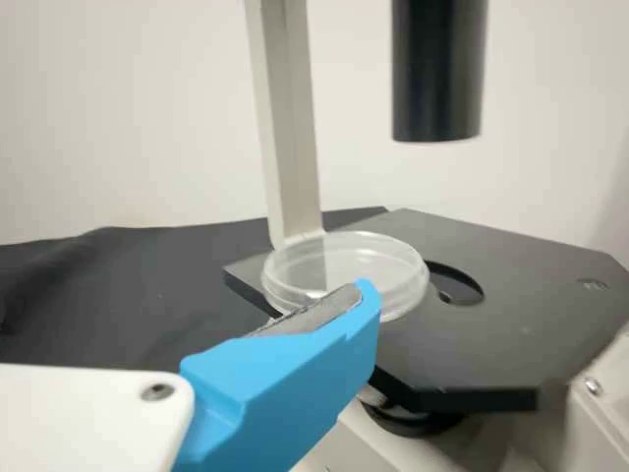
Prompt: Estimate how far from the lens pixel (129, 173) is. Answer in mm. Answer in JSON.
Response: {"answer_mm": 748}

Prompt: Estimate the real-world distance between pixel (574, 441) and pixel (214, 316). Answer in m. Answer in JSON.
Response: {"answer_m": 0.364}

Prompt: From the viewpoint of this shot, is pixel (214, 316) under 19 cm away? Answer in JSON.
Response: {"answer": false}

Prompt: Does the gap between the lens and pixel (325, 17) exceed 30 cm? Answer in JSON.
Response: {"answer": true}

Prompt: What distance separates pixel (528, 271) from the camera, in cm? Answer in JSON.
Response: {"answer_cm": 22.3}

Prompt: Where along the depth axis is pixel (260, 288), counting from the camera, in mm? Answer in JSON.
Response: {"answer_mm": 235}

